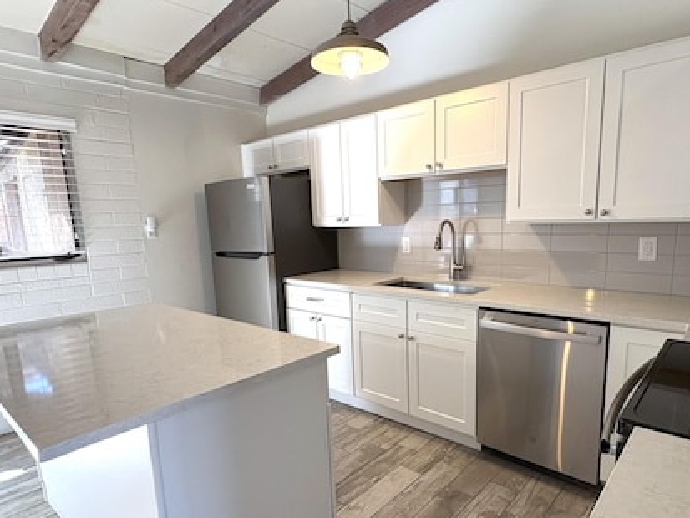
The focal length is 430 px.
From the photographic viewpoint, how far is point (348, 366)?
2939 millimetres

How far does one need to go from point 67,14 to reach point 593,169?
2.91 metres

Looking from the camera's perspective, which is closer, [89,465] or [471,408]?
[89,465]

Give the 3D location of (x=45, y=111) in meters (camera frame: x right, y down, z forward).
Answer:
(-1.98, -0.96, 3.06)

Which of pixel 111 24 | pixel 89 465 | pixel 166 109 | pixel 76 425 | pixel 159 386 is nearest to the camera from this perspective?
pixel 76 425

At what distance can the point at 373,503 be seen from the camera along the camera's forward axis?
1990 millimetres

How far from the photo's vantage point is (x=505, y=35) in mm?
2653

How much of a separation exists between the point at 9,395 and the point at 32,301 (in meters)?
2.10

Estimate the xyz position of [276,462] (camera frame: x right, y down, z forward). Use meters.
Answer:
(-0.22, 0.68, 1.39)

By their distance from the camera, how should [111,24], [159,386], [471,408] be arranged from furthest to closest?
[111,24]
[471,408]
[159,386]

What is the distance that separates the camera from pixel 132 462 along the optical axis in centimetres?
119

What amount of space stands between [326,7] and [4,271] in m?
2.73

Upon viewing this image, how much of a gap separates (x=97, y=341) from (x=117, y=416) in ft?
2.69

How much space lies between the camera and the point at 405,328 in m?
2.57

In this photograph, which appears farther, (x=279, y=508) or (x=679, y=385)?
(x=279, y=508)

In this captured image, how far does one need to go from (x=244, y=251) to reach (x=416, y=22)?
2.04 meters

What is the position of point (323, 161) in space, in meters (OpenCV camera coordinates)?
(-0.15, -0.71, 3.28)

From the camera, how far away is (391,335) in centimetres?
265

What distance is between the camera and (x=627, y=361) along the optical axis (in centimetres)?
176

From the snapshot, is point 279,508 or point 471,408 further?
point 471,408

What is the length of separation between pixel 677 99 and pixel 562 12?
0.94 metres

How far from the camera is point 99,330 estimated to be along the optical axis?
1.92 meters

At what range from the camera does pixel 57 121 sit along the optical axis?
3044mm
